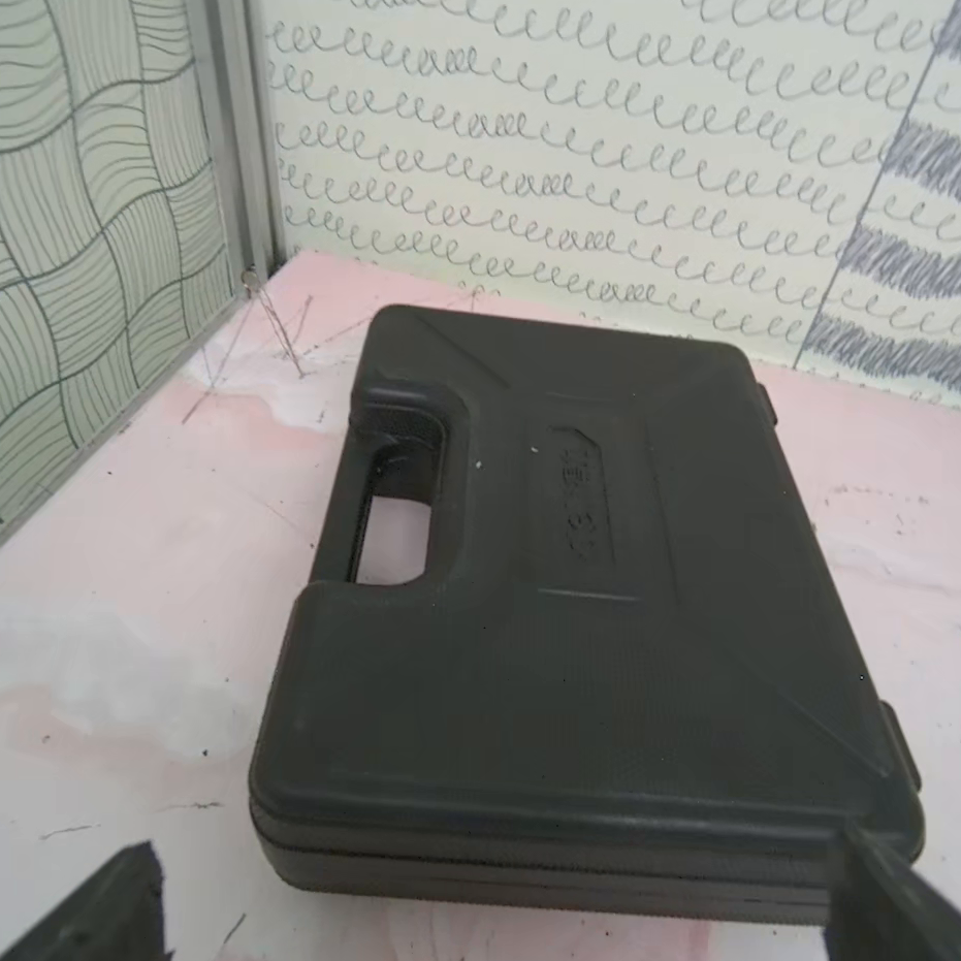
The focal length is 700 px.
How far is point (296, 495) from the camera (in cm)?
32.9
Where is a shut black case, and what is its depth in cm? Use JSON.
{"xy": [552, 617], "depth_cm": 21.5}
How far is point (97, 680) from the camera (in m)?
0.257
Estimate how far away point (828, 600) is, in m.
0.235
